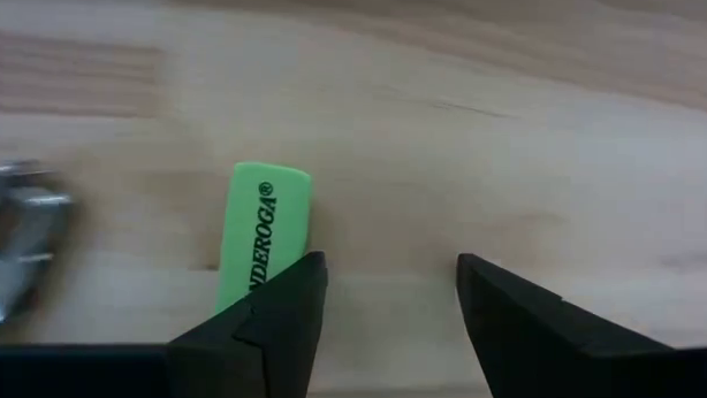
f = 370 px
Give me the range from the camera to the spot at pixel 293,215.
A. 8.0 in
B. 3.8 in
B

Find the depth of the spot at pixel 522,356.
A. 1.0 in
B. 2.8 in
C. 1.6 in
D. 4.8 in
B

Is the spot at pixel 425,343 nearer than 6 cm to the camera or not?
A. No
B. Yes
A

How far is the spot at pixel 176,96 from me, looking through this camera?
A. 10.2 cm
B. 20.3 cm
A

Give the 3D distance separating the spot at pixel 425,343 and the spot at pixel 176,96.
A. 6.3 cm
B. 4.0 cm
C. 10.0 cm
C

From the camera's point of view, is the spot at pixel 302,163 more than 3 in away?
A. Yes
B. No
A

